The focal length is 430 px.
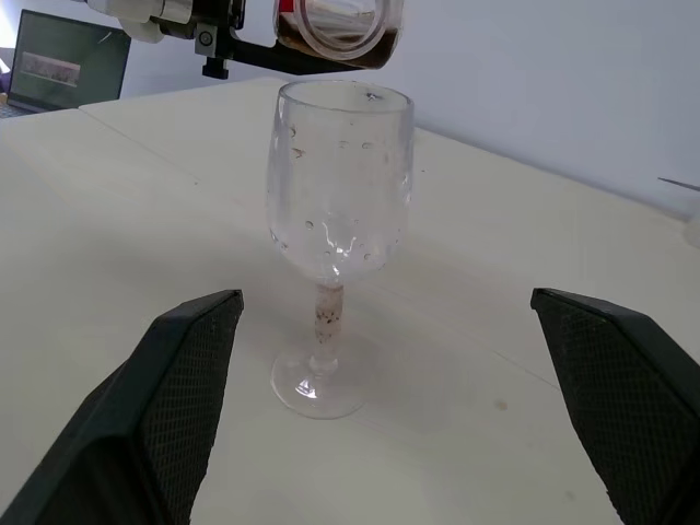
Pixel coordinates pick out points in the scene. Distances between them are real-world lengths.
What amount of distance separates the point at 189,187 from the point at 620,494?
0.467 metres

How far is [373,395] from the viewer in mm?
266

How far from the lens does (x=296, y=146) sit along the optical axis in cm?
17.4

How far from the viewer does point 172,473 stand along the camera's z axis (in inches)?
2.51

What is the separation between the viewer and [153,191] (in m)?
0.452

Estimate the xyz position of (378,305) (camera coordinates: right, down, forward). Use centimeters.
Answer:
(2.7, 3.3, 33.8)

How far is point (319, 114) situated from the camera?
0.164 metres

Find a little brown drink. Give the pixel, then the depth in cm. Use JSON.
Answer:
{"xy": [328, 35], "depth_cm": 19.9}

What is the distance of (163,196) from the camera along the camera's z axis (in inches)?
17.53

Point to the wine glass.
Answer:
(337, 235)

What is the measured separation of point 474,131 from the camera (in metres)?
0.678

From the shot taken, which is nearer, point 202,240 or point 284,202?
point 284,202

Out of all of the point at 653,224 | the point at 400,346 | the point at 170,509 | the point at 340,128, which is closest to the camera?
the point at 170,509

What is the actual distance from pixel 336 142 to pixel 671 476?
14.2cm

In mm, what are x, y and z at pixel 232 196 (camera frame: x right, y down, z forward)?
(-120, -72, 459)

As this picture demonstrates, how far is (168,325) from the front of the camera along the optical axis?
0.243ft

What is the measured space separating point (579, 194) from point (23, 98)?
1.155 metres

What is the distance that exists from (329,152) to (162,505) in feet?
0.447

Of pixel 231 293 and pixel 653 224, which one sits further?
pixel 653 224
